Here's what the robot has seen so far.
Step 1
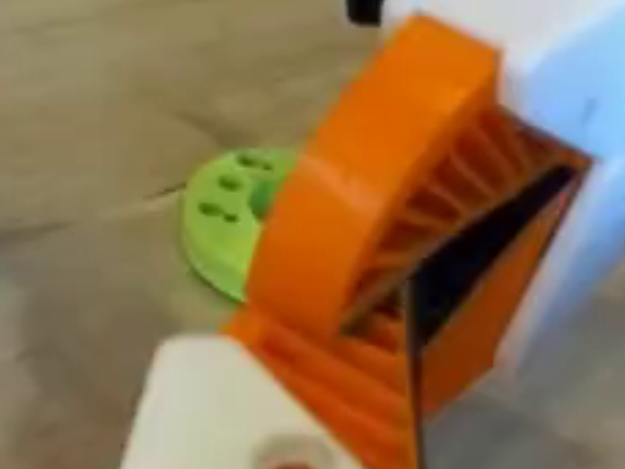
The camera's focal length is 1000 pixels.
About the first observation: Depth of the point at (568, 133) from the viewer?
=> About 180 mm
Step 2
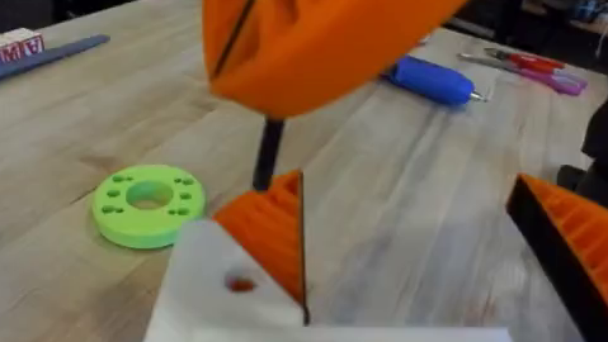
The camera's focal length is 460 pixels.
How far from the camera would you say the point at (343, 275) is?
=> About 370 mm
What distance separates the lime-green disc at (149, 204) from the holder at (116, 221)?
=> About 45 mm
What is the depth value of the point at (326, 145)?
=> About 519 mm
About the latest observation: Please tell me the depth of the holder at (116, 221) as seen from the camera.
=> About 357 mm
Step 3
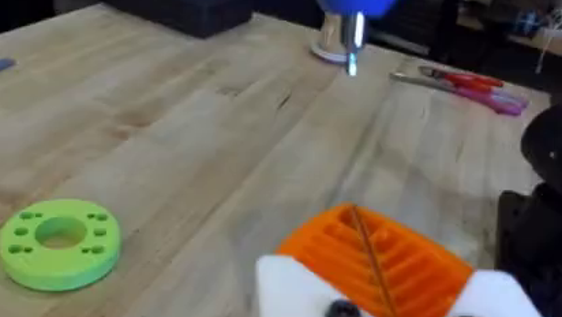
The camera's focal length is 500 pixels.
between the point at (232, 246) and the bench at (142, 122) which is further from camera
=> The bench at (142, 122)
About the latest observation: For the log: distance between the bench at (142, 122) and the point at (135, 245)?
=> About 210 mm
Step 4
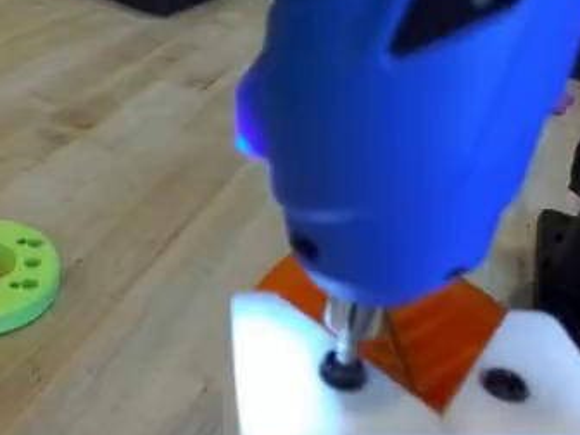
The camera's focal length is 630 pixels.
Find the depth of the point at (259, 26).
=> About 849 mm
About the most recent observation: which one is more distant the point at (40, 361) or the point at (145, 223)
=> The point at (145, 223)
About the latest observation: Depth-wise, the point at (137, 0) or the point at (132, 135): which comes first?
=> The point at (132, 135)
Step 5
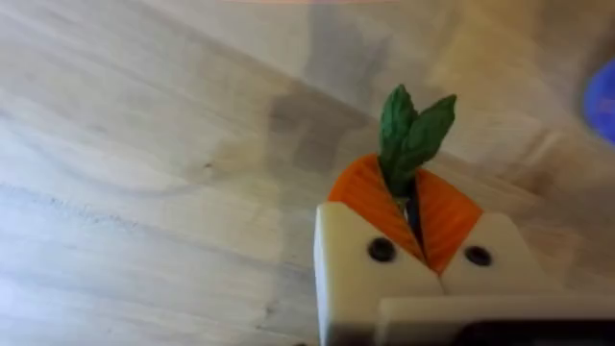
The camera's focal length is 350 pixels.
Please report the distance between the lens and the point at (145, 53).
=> About 196 mm
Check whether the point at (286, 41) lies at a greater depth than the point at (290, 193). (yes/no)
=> No
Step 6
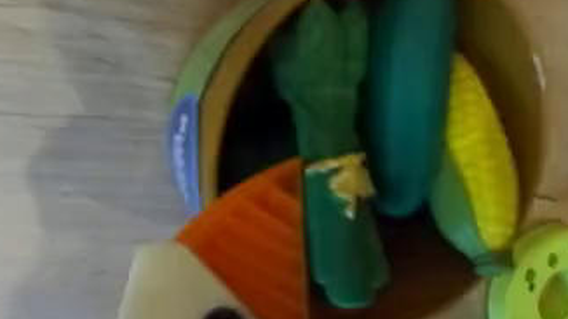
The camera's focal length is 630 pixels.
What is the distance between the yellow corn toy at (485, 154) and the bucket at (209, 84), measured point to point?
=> About 108 mm
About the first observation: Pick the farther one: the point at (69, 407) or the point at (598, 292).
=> The point at (598, 292)
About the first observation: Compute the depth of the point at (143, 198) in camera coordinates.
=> About 430 mm
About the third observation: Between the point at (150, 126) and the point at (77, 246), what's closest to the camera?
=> The point at (77, 246)
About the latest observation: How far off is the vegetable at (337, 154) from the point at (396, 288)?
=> About 74 mm
